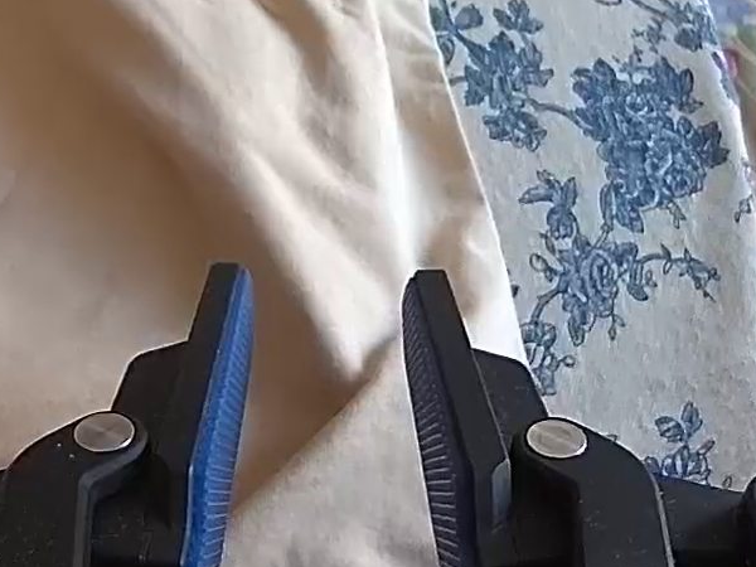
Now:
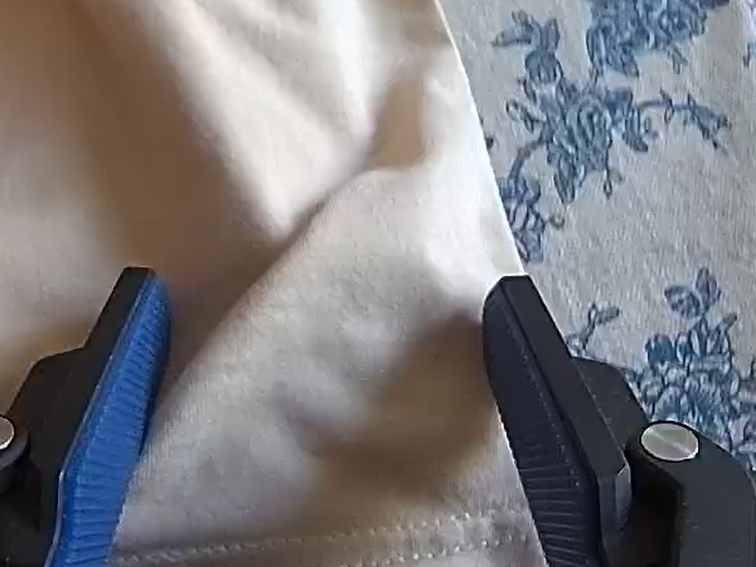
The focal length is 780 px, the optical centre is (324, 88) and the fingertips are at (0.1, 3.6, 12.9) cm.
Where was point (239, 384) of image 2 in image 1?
[323, 494]
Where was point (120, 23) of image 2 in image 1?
[209, 186]
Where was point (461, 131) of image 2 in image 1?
[494, 287]
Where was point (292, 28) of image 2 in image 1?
[356, 194]
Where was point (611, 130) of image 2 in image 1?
[618, 281]
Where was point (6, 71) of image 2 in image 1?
[98, 214]
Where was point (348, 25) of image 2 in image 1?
[400, 189]
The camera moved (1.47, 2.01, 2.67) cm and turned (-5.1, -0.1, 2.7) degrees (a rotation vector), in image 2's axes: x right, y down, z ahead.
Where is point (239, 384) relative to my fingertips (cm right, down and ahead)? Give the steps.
Match in image 1: (323, 494)
Lens distortion: large, but it mostly cancels out here
Corrected for the turn = (323, 494) rotated by (5.1, 0.1, -2.7) degrees = (341, 409)
Parallax in x = 341 - 239 = 102 px
Pixels from centre = 341 - 324 = 17 px
Depth = (focal length * move right - pixels from centre * move ahead) / parallax = (780 * 1.47 - 17 * 2.67) / 102 = (1146.6 - 45.39) / 102 = 1101.21 / 102 = 10.8 cm
Right of the camera ≈ -1.3 cm
Down from the camera ≈ 4.3 cm
Offset = (right, down, depth) - fingertips = (-1.3, 4.3, 10.8) - (0.1, 3.6, 12.9) = (-1.4, 0.7, -2.1) cm
Would the fingertips close on that exact spot? yes
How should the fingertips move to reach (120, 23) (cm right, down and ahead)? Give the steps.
Match in image 1: (209, 186)
Lens distortion: small
Corrected for the turn = (209, 186) rotated by (5.1, 0.1, -2.7) degrees = (214, 121)
Parallax in y = 121 - 23 = 98 px
Pixels from centre = 121 - 88 = 33 px
Depth = (focal length * move down - pixels from centre * move ahead) / parallax = (780 * 2.01 - 33 * 2.67) / 98 = (1567.8 - 88.11) / 98 = 1479.69 / 98 = 15.1 cm
Right of the camera ≈ -4.1 cm
Down from the camera ≈ -1.3 cm
Offset = (right, down, depth) - fingertips = (-4.1, -1.3, 15.1) - (0.1, 3.6, 12.9) = (-4.2, -4.9, 2.2) cm
Would the fingertips close on that exact spot? no
